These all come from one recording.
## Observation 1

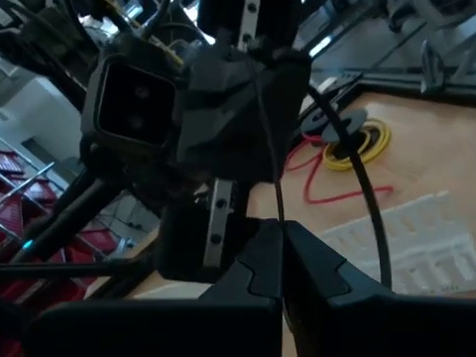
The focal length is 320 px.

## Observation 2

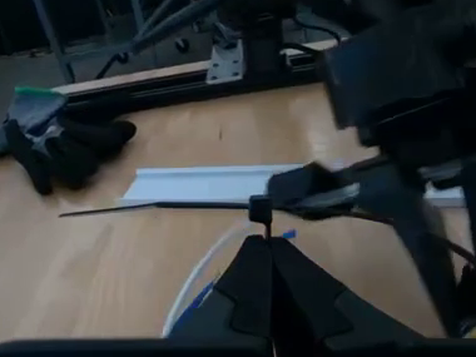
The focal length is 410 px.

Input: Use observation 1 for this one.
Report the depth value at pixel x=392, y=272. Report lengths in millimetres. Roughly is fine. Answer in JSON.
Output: {"estimate_mm": 212}
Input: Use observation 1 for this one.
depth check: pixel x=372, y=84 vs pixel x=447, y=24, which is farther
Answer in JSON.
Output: {"estimate": "pixel x=447, y=24"}
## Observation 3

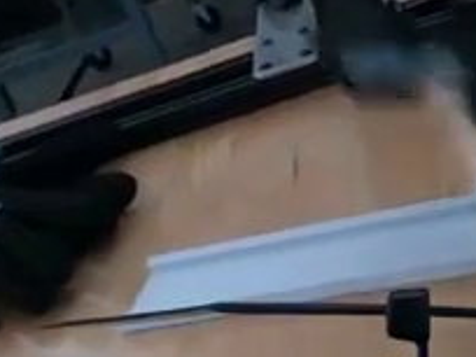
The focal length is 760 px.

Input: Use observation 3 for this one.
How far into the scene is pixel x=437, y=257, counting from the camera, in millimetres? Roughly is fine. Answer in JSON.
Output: {"estimate_mm": 322}
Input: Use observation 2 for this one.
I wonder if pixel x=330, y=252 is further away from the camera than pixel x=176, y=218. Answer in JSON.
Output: {"estimate": false}
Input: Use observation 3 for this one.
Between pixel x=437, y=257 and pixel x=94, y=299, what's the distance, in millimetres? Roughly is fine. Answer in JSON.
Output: {"estimate_mm": 188}
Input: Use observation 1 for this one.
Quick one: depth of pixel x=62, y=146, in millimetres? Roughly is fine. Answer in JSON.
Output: {"estimate_mm": 3791}
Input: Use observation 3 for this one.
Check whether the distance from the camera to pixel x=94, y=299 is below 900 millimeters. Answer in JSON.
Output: {"estimate": true}
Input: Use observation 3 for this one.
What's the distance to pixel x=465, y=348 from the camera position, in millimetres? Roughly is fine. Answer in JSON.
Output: {"estimate_mm": 271}
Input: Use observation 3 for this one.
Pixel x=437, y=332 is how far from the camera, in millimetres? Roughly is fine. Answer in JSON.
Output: {"estimate_mm": 285}
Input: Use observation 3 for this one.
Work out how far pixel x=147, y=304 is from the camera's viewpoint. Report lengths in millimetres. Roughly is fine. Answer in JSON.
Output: {"estimate_mm": 382}
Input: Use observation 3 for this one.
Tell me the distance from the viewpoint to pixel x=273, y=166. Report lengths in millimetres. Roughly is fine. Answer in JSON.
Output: {"estimate_mm": 469}
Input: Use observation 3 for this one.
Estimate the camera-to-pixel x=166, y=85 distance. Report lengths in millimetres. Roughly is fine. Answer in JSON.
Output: {"estimate_mm": 635}
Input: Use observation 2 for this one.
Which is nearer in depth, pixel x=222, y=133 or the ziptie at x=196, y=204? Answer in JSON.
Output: {"estimate": "ziptie at x=196, y=204"}
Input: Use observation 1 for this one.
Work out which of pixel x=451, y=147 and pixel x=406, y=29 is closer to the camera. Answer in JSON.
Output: {"estimate": "pixel x=451, y=147"}
